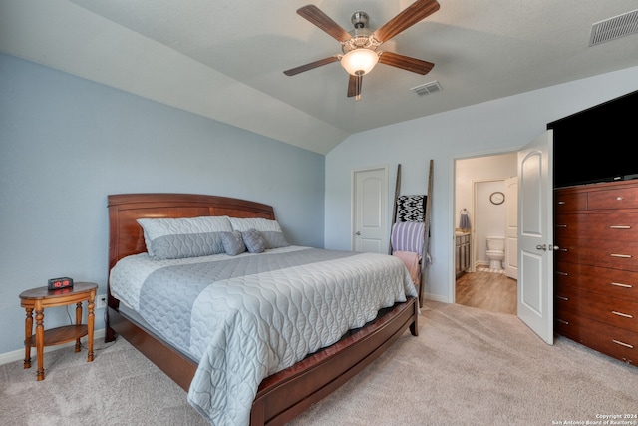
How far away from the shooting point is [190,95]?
2945 mm

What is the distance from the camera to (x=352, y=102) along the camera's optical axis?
3426 mm

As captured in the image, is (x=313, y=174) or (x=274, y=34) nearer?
(x=274, y=34)

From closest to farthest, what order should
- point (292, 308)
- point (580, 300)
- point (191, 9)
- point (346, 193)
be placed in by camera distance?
point (292, 308)
point (191, 9)
point (580, 300)
point (346, 193)

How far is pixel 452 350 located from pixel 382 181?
268 cm

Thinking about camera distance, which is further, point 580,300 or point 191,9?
point 580,300

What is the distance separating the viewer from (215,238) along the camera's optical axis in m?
2.73

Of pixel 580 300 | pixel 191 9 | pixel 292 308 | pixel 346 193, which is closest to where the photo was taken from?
pixel 292 308

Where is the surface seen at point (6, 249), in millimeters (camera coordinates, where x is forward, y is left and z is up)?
(2062, 2356, -278)

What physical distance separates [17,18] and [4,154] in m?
0.96

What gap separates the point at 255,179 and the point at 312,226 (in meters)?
1.40

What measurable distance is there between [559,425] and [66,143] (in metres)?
3.97

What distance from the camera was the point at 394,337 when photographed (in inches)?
87.3

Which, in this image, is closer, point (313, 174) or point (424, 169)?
point (424, 169)

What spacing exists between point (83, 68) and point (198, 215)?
1.62m

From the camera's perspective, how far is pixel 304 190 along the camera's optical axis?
15.2 feet

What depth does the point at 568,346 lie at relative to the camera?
2.41m

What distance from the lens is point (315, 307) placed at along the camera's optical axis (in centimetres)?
158

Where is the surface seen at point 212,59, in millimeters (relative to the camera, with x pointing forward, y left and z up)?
(2549, 989, 1430)

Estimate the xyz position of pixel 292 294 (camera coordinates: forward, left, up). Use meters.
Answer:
(1.49, 0.14, -0.44)

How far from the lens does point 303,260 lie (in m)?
2.31

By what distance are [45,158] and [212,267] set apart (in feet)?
5.59

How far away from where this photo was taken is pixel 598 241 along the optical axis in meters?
2.28
